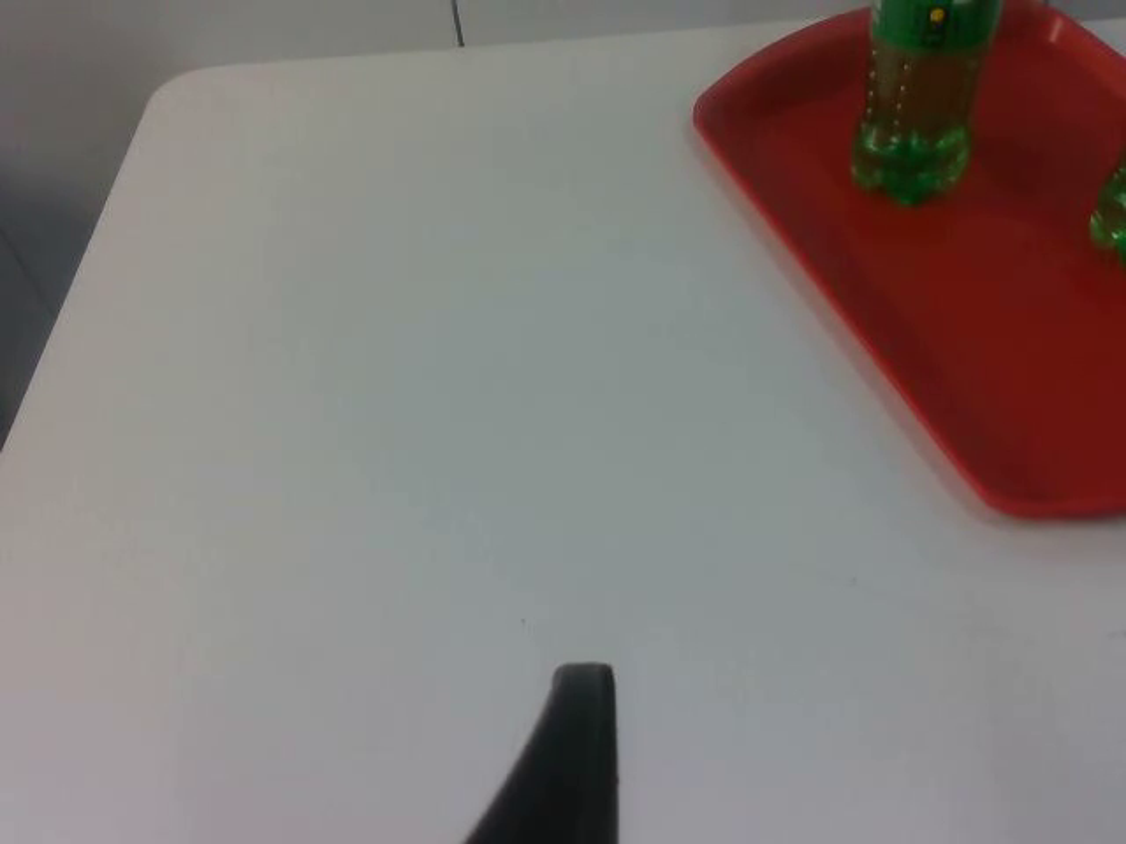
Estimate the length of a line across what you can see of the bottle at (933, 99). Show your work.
Real size ≈ 5.4 cm
Endpoints: (866, 90), (972, 105)
Size in the image = √((972 - 866)² + (105 - 90)²) = 107 px
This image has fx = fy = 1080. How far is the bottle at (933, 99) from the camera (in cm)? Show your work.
Distance from the camera = focal length × real size / size in the image = 1080 × 5.4 / 107 = 54.5 cm
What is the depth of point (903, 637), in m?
0.43
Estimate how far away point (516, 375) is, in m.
0.54
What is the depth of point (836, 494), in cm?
47.8
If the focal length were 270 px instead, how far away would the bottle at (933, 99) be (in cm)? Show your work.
Distance from the camera = focal length × real size / size in the image = 270 × 5.4 / 107 = 13.6 cm
